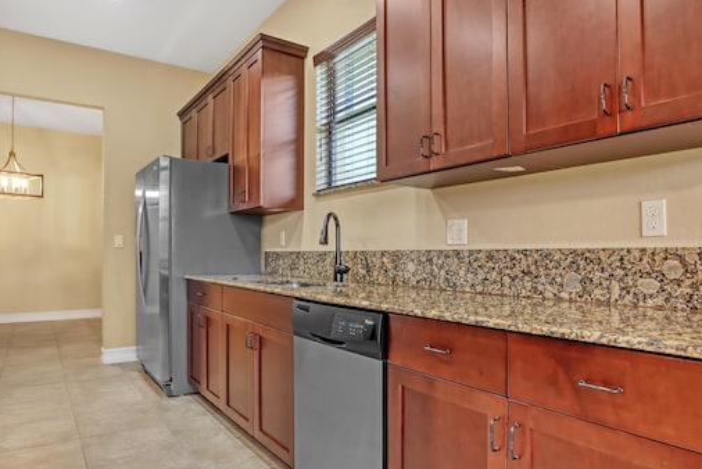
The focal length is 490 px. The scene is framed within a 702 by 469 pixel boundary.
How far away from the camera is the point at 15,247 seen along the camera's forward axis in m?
7.12

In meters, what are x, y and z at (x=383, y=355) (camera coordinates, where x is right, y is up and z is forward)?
(0.11, -0.40, 1.62)

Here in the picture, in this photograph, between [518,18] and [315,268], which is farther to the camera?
[315,268]

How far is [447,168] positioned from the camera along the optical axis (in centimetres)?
183

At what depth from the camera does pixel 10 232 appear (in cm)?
708

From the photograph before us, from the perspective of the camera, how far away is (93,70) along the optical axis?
4665 mm

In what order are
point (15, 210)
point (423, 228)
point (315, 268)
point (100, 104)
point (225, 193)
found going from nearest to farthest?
point (423, 228), point (315, 268), point (225, 193), point (100, 104), point (15, 210)

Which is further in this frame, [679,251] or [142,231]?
[142,231]

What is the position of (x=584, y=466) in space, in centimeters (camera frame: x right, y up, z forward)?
(51, -51, 105)

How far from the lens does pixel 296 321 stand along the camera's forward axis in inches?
83.0

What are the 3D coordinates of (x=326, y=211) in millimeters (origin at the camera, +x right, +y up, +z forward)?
(-157, 146, 3182)

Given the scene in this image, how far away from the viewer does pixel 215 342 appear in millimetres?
3129

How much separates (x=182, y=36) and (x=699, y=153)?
416cm

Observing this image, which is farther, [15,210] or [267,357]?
[15,210]

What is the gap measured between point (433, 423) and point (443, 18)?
4.63ft

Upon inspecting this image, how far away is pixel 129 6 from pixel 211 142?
1173 mm

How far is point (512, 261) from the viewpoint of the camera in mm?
1908

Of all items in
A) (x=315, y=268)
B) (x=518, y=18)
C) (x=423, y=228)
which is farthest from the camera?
(x=315, y=268)

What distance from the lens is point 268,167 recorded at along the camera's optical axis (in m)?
3.33

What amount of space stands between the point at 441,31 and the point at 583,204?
0.81 m

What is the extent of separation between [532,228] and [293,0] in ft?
9.00

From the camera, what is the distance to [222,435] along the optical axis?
9.13ft

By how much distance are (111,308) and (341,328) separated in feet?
12.0
